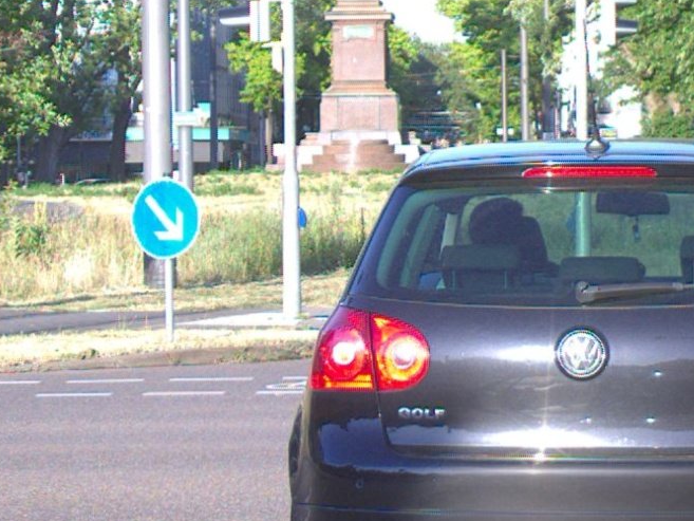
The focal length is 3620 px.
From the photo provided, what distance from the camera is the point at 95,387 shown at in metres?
23.0

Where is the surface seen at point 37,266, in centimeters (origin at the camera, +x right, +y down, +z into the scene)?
(-353, 8, 4132)

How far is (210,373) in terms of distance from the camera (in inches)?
953

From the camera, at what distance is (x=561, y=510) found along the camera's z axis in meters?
9.34

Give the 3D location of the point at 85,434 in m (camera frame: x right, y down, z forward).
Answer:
(-1.33, 0.88, 18.47)

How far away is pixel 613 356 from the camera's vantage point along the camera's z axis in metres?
9.33

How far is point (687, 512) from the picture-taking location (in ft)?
30.2

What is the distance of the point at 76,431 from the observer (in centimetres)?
1867

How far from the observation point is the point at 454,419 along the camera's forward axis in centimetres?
940

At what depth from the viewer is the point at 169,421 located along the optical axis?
19529 millimetres

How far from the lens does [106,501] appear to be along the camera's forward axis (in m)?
14.9
